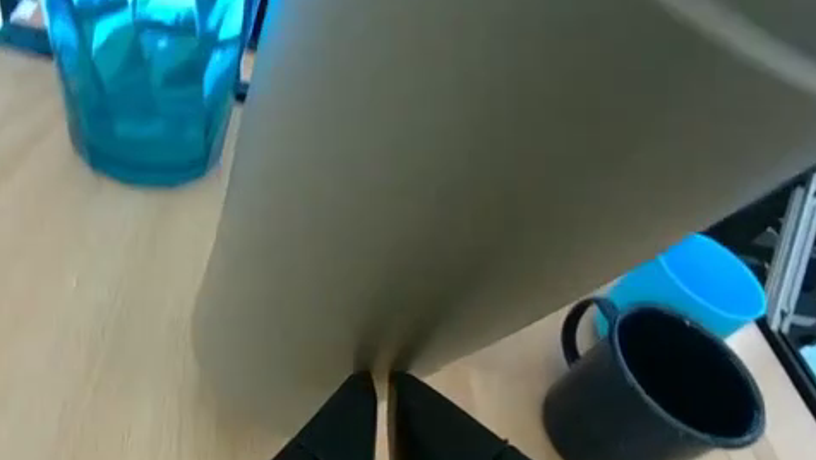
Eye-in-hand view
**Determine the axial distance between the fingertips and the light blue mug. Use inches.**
About 12.3 in

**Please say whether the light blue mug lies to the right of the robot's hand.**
Yes

